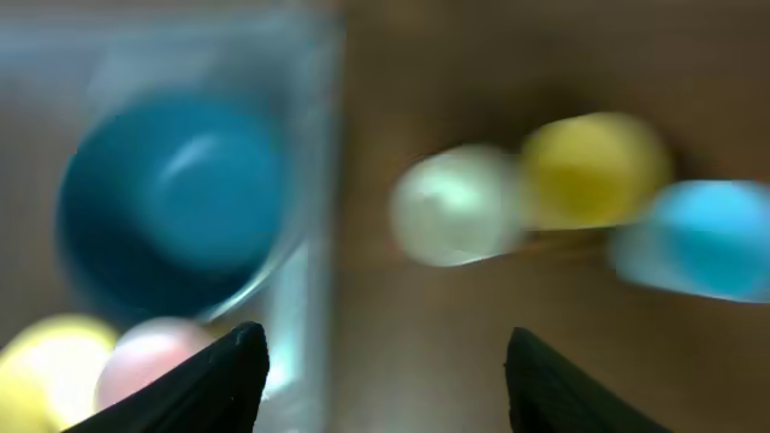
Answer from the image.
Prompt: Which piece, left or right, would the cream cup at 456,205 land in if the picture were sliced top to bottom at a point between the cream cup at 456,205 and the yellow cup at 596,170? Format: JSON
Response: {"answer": "left"}

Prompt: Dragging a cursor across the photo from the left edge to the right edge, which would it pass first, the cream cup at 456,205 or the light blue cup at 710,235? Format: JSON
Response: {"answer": "the cream cup"}

